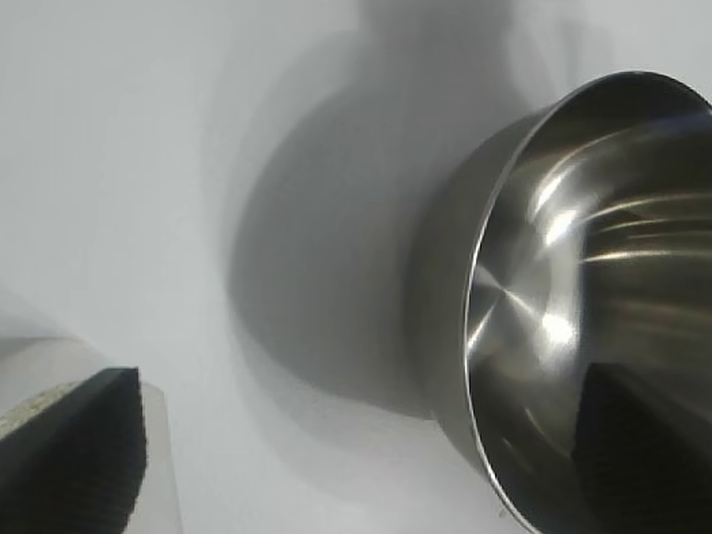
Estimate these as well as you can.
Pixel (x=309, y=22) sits 13.1 inches from the camera.
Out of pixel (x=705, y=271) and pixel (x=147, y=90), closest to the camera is pixel (x=147, y=90).
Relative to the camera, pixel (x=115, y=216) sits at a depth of 11.5 inches.
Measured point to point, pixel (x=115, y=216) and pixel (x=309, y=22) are 5.1 inches apart.
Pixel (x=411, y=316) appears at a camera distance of 14.1 inches.
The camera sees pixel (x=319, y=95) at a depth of 13.3 inches.
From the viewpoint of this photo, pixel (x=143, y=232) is 11.8 inches away.
